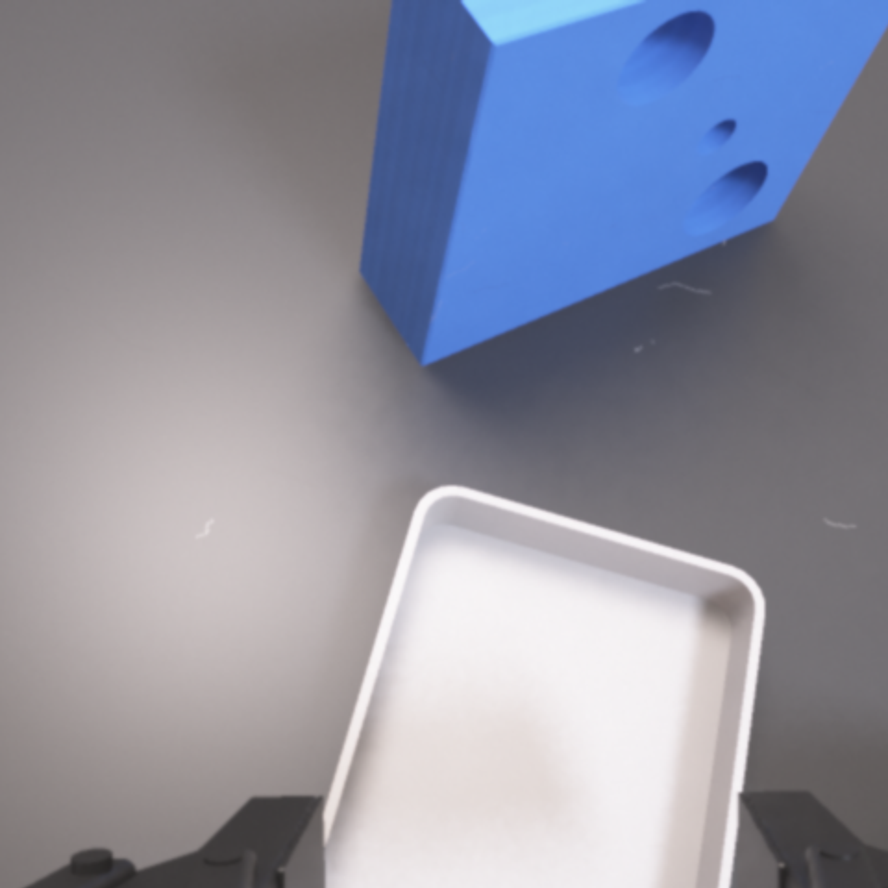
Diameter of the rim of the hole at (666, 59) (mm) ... 20
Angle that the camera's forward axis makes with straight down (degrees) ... 30
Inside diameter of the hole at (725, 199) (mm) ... 23
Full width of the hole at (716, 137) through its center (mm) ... 10
